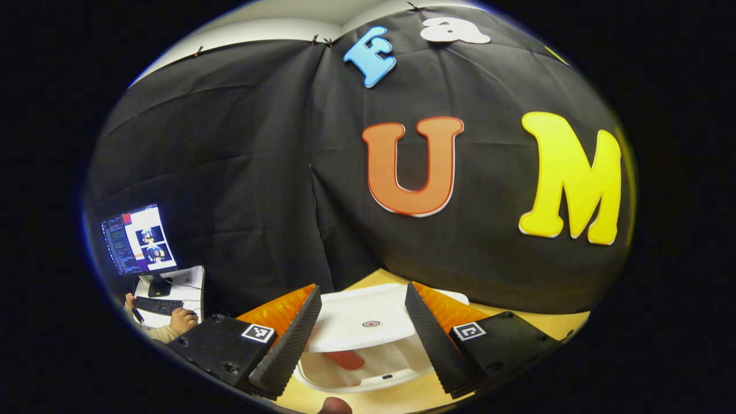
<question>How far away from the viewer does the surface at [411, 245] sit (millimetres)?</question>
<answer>526</answer>
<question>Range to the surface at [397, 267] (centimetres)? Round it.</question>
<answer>61</answer>
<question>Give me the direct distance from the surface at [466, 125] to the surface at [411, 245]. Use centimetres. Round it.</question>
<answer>40</answer>
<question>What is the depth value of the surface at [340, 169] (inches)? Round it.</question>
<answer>24</answer>
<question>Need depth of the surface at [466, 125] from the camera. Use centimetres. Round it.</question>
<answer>34</answer>
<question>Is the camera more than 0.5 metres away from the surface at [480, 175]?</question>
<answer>No.</answer>
